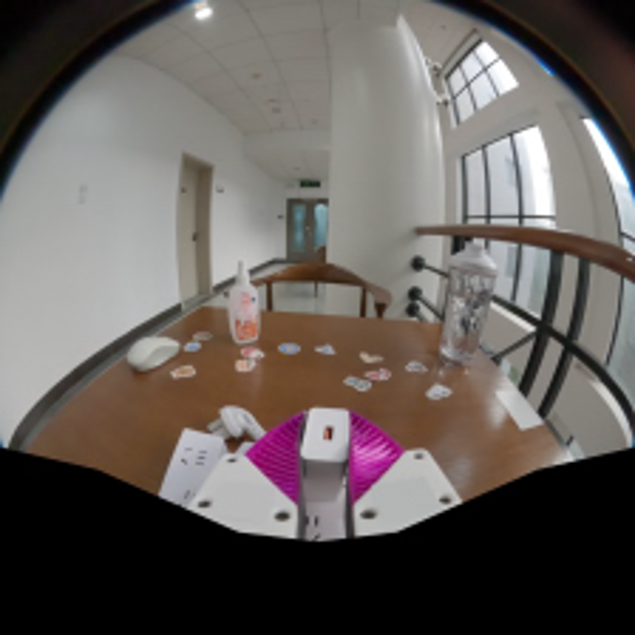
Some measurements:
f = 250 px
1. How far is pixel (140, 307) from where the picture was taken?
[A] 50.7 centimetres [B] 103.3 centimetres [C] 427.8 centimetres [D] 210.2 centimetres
D
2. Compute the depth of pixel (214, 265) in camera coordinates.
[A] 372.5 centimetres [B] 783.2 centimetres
A
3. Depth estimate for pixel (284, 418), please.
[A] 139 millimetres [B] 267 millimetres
B
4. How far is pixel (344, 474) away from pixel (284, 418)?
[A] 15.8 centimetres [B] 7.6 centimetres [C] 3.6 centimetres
A
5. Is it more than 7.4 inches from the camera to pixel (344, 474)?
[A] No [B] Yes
A
